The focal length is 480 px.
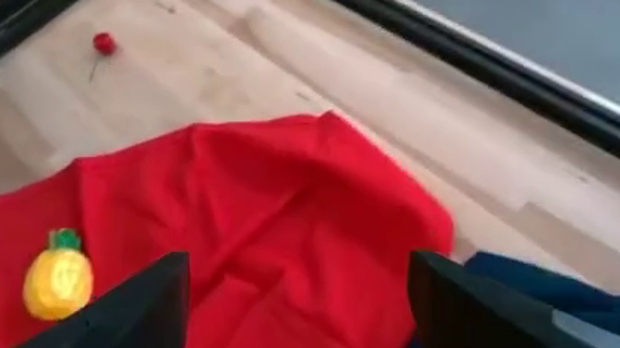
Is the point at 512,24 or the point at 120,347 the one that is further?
the point at 512,24

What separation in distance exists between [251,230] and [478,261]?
16.5 centimetres

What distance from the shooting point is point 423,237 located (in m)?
0.349

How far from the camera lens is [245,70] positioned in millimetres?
474

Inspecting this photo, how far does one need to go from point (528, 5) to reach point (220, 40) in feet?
4.736

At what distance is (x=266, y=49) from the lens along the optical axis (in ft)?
1.588

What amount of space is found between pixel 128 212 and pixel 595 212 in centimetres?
36.4

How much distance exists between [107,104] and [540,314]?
0.473m

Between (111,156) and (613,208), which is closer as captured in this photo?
(613,208)

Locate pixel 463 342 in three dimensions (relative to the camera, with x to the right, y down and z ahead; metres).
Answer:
(0.026, 0.029, 0.084)

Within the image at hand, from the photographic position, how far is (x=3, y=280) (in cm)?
38.1

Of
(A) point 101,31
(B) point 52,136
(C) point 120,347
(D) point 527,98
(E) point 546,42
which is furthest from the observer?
(E) point 546,42

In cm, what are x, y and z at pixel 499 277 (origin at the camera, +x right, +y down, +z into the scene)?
(12.4, 6.9, 33.0)

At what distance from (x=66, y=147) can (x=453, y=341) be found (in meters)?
0.453

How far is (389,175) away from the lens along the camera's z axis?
370 millimetres

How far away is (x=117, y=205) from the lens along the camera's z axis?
1.339 feet

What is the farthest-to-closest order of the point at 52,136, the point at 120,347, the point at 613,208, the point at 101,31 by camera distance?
1. the point at 101,31
2. the point at 52,136
3. the point at 613,208
4. the point at 120,347

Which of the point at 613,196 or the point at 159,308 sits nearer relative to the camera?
the point at 159,308

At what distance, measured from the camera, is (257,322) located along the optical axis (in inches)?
13.44

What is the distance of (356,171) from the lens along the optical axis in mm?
372

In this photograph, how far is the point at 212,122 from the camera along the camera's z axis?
0.446 m

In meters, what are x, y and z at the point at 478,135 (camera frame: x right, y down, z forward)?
(0.136, -0.031, 0.410)

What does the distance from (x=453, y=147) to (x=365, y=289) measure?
0.141m
